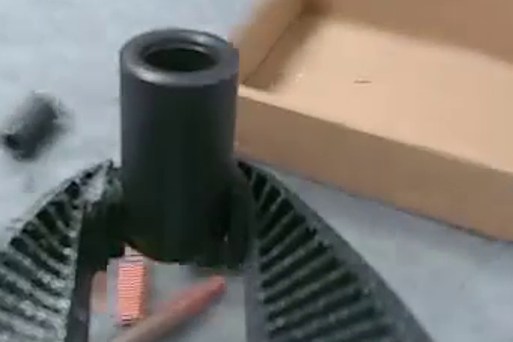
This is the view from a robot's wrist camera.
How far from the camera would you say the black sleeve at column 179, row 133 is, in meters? 0.110
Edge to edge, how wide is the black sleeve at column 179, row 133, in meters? 0.019
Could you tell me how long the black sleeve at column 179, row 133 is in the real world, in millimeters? 42
